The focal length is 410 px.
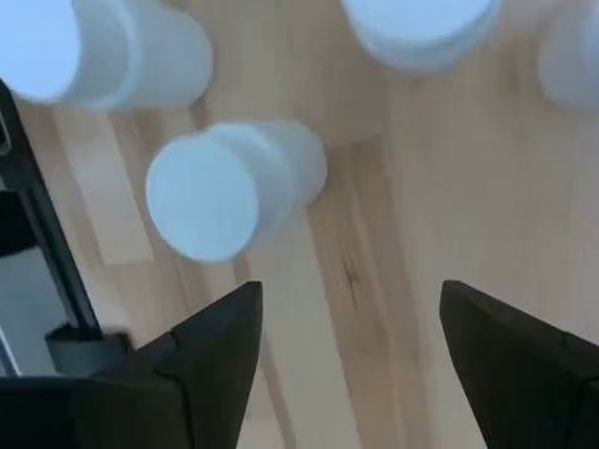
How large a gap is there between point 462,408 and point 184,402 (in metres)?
0.170

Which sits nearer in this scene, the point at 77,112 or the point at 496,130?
the point at 496,130

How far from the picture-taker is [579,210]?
0.147m

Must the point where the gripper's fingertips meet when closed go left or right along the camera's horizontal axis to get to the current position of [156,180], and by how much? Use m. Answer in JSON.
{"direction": "left", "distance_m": 0.055}

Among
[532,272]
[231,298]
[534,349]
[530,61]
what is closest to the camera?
[534,349]

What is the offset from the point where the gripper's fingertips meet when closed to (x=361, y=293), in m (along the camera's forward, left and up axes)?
(0.075, -0.013, -0.012)

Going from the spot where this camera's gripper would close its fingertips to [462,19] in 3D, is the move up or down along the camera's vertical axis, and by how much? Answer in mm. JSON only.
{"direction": "up", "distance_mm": 61}

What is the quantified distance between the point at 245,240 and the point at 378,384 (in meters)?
0.124

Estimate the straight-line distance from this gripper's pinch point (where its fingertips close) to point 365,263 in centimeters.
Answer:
7.2

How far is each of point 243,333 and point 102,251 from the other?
0.165 m

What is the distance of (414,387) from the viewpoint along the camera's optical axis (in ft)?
0.625

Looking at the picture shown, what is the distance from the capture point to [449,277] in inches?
6.67

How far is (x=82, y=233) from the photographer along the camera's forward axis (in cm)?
22.3

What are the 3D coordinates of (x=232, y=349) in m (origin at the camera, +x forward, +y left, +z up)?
(0.080, 0.013, -0.025)

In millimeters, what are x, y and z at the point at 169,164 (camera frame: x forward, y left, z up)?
(112, 36, 17)

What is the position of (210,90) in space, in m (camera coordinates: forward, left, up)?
(0.177, 0.039, 0.058)

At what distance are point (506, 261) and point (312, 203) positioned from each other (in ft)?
0.274

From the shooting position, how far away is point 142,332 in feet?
0.757

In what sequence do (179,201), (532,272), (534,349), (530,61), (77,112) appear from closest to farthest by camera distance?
(534,349) < (179,201) < (530,61) < (532,272) < (77,112)

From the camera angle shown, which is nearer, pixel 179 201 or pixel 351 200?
pixel 179 201

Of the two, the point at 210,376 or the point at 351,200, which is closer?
the point at 210,376

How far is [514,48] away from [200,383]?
14.7 centimetres

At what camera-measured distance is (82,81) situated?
0.389 feet

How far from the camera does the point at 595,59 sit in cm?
9.3

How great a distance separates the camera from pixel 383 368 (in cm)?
19.2

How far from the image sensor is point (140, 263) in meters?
0.217

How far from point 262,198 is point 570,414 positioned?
0.263 feet
